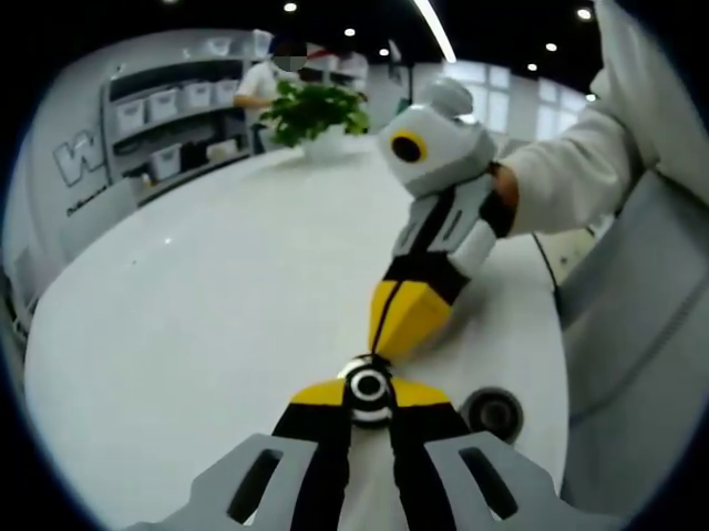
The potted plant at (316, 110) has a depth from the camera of 578 mm.
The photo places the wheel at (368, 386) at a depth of 120 mm.
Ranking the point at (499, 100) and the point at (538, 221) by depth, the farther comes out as the point at (499, 100).
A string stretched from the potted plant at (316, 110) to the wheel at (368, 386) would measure 734 mm.
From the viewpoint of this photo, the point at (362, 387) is 120 mm away.
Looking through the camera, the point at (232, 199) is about 465 mm away.
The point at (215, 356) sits 152 mm from the camera.
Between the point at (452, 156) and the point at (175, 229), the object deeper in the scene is the point at (175, 229).
